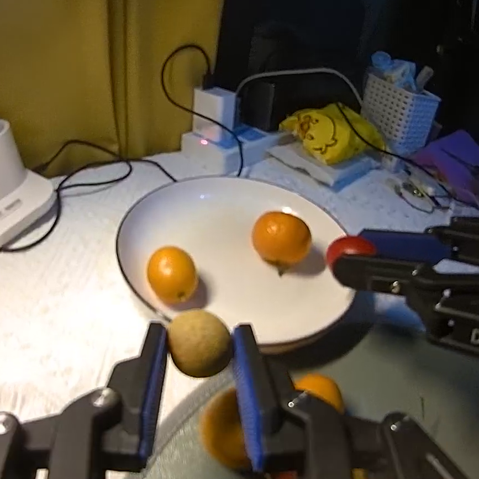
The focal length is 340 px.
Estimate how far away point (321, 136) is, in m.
0.358
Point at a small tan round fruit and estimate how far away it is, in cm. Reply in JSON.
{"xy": [200, 343], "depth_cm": 11.0}
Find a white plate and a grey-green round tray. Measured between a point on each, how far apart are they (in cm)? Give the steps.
White plate: at (228, 209), depth: about 29.7 cm
Grey-green round tray: at (394, 391), depth: about 17.7 cm
Gap in the image plane: about 16.1 cm
Depth gap = 29.7 - 17.7 = 12.0 cm
Straight-line distance = sqrt(gap in the image plane^2 + depth gap^2) = sqrt(16.1^2 + 12.0^2) = 20.1 cm
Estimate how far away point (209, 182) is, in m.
0.298
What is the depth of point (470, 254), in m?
0.146
